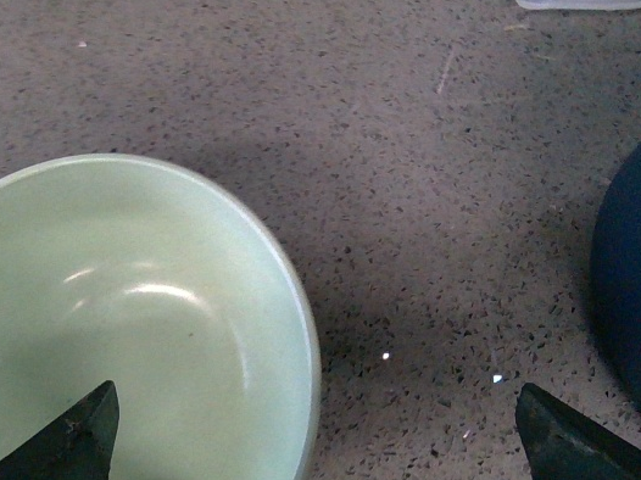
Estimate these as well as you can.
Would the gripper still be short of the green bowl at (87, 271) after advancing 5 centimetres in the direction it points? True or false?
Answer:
True.
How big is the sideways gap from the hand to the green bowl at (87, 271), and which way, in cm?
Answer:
left: 7.2
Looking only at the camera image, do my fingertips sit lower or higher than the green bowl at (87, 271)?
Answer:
Lower.
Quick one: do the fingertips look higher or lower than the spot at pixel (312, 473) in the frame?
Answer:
Higher.
